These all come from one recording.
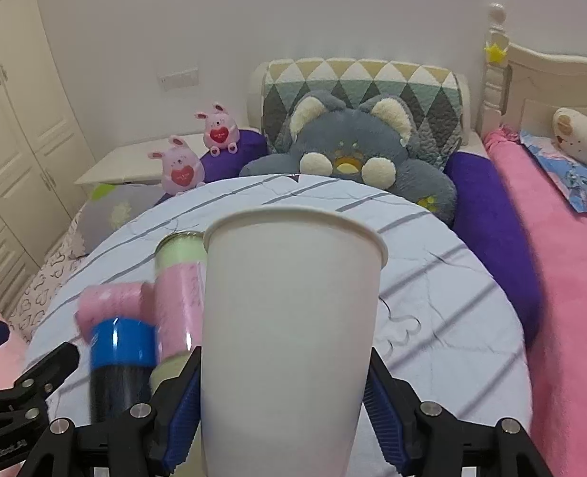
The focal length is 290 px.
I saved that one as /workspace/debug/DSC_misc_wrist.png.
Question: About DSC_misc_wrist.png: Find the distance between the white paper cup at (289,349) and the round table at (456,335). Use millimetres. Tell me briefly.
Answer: Around 201 millimetres.

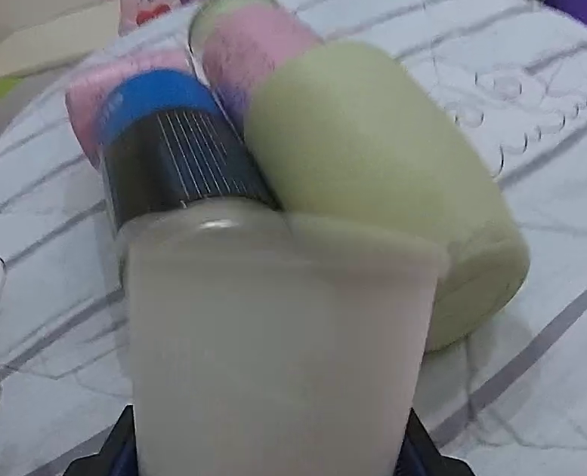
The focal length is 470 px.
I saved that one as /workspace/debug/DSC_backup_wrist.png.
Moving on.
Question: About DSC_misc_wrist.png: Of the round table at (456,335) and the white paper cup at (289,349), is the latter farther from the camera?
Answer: No.

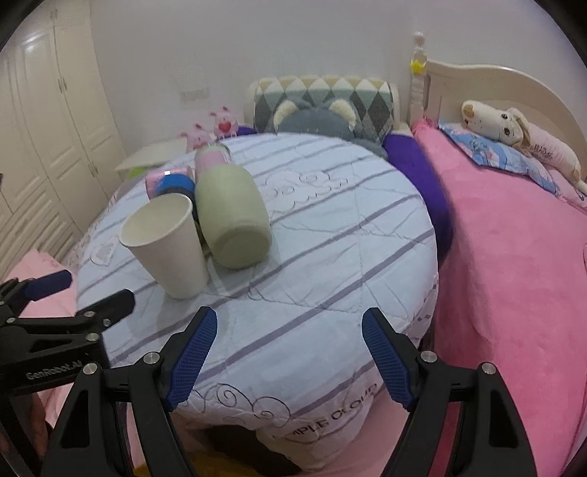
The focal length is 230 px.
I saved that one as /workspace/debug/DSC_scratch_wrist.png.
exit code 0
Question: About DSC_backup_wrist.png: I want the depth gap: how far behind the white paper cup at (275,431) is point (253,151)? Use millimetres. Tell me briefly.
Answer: by 105 millimetres

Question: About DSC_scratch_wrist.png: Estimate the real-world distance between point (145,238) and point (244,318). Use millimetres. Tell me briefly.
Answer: Roughly 119 millimetres.

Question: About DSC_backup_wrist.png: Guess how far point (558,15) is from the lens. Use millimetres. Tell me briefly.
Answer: 324 millimetres, roughly.

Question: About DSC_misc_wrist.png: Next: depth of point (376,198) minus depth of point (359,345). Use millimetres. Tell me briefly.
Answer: Point (376,198) is 275 millimetres farther back.

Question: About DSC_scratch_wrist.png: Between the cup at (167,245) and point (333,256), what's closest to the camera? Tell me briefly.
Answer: Closer: the cup at (167,245)

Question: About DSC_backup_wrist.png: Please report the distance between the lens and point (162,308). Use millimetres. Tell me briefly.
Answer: Looks like 83 millimetres.

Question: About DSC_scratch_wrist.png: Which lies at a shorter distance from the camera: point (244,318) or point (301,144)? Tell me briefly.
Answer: Pretty sure it's point (244,318).

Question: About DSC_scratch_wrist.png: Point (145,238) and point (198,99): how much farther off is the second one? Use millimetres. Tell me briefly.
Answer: Looks like 1025 millimetres.

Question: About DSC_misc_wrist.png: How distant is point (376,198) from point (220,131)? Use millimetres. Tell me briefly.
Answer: Somewhere around 628 millimetres.

